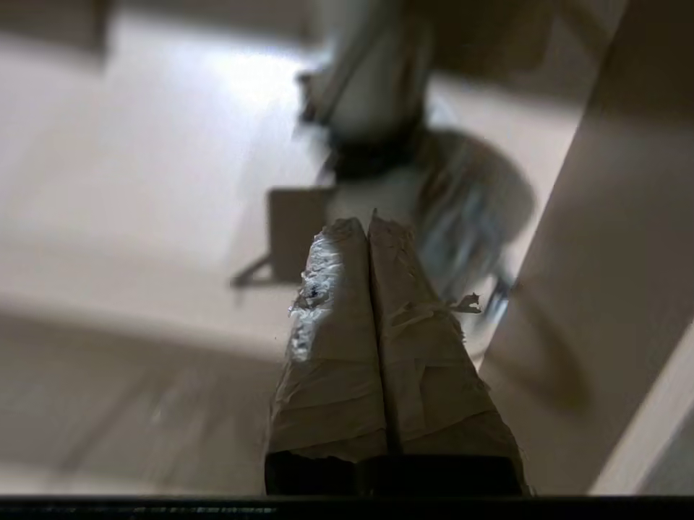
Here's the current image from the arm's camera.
<question>I'd like the distance from the camera to the spot at <277, 237>. (in cm)</question>
<answer>about 26.5 cm</answer>
<question>how far away is the spot at <512, 339> from the camera in this shot
(in cm)</question>
<answer>about 26.2 cm</answer>
<question>The spot at <105, 248> is how far from the camera in cm?</question>
<answer>about 26.5 cm</answer>
<question>Of the two, the spot at <109, 43> and the spot at <281, 239>, which one is farther back?</question>
<answer>the spot at <281, 239></answer>
